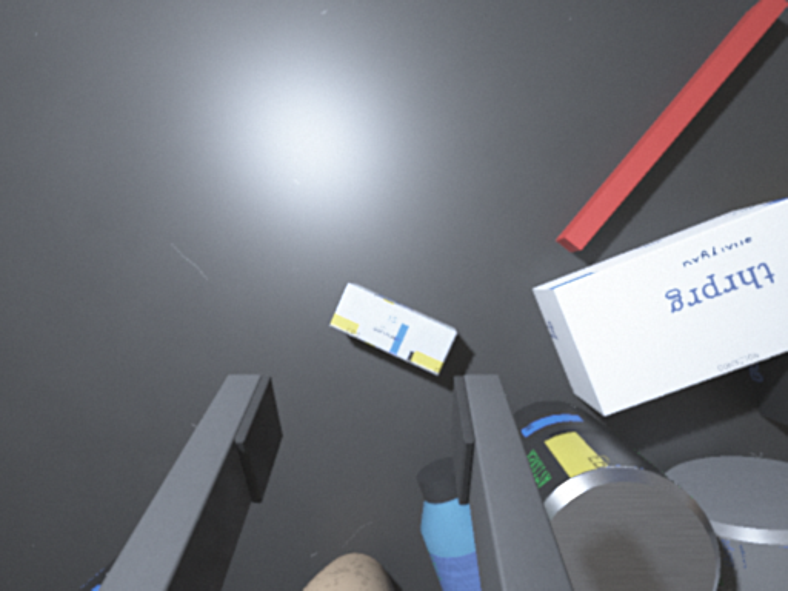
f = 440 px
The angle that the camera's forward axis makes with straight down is 5 deg.
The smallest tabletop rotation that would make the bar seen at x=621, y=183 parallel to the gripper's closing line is 50 deg.
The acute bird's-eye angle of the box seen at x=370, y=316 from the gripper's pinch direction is 24 deg.
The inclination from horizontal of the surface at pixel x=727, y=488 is 90 deg.
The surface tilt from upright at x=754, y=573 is 56 deg.
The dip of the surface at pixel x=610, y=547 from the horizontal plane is 0 deg.
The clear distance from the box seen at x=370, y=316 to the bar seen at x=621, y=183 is 8 centimeters.
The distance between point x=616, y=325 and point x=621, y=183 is 9 centimeters.
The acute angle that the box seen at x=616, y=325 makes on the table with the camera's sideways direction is 22 deg.
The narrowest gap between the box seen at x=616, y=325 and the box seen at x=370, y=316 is 5 centimeters.
